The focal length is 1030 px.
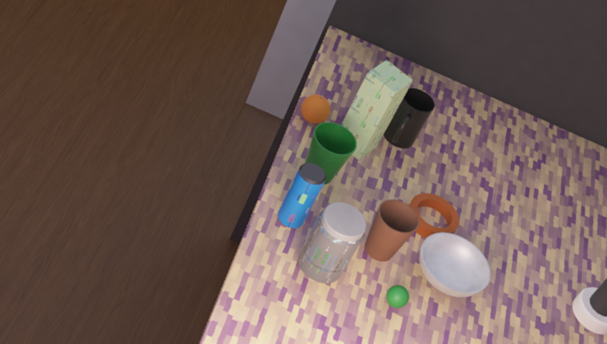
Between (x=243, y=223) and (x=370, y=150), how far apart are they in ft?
2.81

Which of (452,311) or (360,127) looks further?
(360,127)

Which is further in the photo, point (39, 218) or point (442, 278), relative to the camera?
point (39, 218)

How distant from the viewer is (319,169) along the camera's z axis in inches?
74.57

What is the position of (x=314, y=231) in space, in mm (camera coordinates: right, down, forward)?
(20, 105, 1836)

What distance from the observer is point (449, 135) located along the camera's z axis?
7.601 ft

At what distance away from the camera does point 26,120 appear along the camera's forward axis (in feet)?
10.05

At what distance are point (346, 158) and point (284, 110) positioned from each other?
4.680 feet

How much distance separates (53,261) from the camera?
2750 millimetres

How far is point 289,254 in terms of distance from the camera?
1.91 m

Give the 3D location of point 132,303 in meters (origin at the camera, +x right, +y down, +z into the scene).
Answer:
(-0.454, 0.349, 2.743)

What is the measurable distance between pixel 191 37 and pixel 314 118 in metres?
1.53

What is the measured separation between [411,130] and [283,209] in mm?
402

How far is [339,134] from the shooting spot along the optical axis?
2.06 meters

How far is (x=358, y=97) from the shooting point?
6.833 feet

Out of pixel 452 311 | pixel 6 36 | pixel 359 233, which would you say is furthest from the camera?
pixel 6 36

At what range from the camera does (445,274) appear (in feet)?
6.58

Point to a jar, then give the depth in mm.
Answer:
[332, 242], 1807 mm
